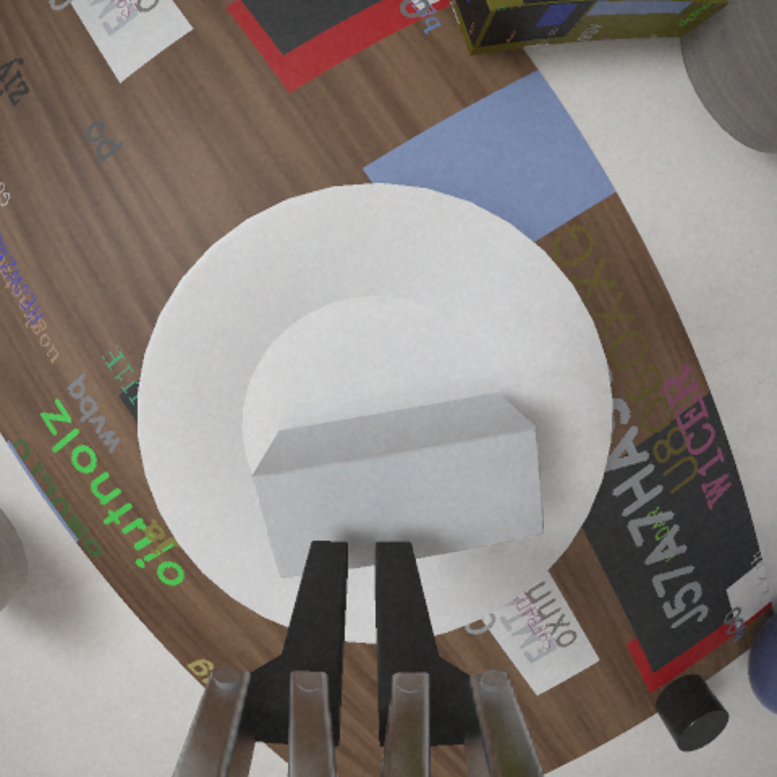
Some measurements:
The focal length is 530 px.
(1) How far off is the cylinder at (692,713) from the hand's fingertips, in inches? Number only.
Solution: 8.7
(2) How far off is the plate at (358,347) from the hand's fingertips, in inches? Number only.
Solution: 3.1
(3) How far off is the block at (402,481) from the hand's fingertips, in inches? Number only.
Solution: 1.0
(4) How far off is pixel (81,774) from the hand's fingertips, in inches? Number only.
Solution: 12.2
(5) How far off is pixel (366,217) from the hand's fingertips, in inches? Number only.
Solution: 4.3
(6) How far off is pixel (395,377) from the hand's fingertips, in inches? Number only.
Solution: 2.9
